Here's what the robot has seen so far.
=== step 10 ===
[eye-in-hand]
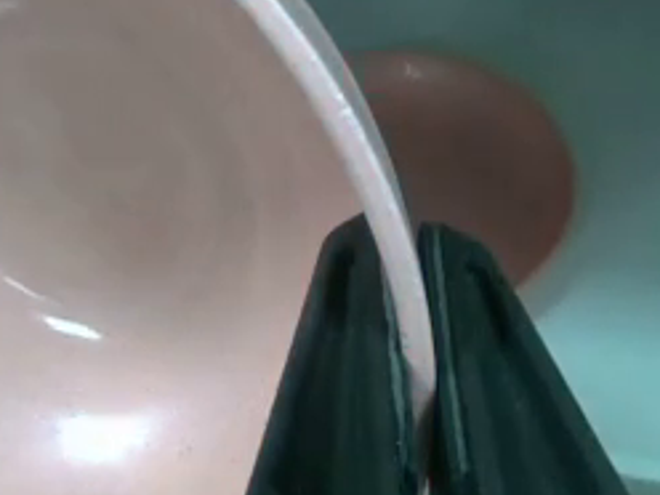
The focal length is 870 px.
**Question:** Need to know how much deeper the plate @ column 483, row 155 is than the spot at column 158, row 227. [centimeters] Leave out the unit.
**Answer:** 23.8

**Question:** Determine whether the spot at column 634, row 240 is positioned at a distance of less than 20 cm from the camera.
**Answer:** no

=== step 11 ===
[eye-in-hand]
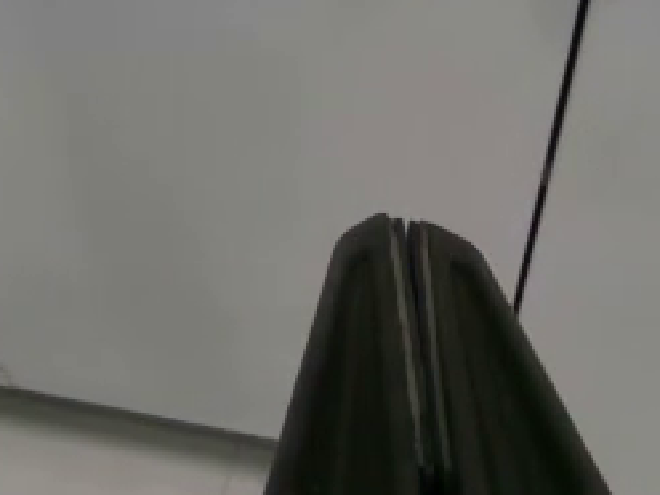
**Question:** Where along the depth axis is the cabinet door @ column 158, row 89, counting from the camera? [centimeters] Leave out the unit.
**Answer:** 45.9

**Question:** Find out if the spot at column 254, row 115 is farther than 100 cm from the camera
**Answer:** no

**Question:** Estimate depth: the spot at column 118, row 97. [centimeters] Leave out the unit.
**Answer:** 46.7

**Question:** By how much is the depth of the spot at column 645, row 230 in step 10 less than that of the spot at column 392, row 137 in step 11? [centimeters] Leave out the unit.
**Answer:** 6.7

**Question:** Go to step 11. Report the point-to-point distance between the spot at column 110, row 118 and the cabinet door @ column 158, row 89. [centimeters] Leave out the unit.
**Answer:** 3.9

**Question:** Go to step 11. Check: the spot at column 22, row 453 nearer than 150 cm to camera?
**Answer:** yes

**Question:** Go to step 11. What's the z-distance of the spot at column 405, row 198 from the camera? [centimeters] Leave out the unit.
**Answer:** 48.4

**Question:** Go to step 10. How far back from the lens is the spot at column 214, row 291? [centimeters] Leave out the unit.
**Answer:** 15.6

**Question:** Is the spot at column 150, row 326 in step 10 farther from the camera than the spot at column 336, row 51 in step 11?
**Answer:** no

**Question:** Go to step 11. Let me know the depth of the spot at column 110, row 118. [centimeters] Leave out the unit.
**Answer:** 48.0

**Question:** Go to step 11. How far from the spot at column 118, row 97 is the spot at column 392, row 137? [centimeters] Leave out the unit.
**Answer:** 14.8

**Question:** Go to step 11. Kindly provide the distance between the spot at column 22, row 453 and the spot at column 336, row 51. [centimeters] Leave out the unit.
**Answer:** 56.0

